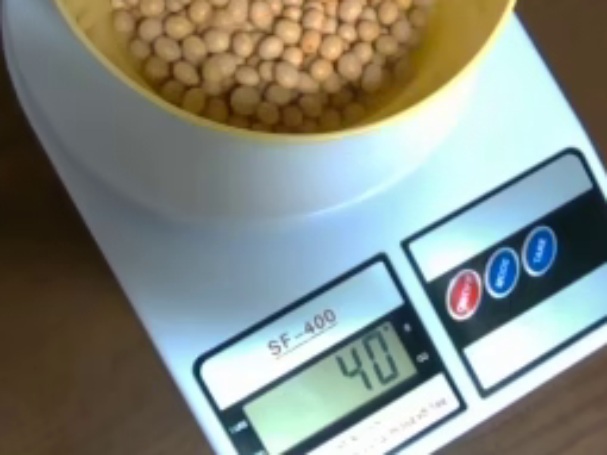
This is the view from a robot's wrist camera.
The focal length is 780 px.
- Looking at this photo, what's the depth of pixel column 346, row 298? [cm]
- 23.3 cm
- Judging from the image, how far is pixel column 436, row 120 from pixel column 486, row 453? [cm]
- 11.0 cm
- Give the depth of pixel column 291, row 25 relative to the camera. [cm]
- 21.5 cm
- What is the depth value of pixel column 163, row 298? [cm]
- 22.6 cm
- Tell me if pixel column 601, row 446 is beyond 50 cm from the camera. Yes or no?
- no
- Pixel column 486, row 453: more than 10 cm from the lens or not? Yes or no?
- yes
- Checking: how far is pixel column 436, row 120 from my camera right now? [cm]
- 23.1 cm
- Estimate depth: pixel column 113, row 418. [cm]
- 24.0 cm
